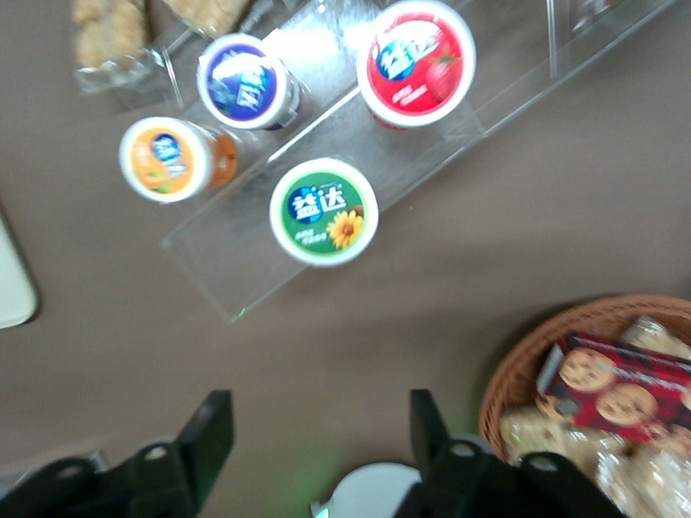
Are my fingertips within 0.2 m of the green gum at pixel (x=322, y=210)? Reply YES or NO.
YES
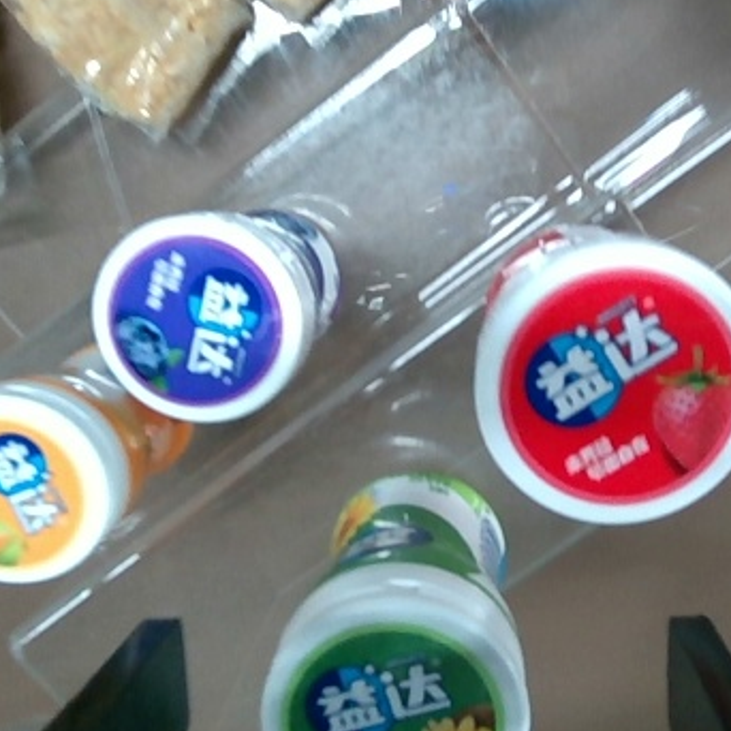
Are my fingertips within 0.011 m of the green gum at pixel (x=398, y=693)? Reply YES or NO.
NO
